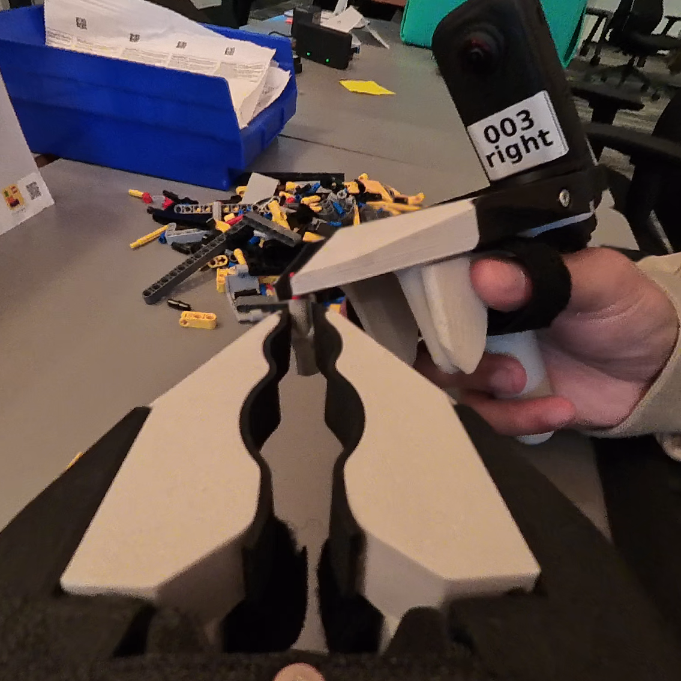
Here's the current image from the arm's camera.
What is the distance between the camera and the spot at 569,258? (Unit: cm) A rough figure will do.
approx. 19 cm
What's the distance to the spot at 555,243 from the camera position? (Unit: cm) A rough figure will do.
approx. 23 cm
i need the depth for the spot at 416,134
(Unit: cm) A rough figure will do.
approx. 70 cm
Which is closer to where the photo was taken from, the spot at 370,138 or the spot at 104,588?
the spot at 104,588
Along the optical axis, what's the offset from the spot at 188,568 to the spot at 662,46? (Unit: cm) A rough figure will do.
approx. 438 cm
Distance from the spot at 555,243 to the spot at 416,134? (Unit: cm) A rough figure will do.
approx. 52 cm
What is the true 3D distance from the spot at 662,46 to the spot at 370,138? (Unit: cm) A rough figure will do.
approx. 514 cm
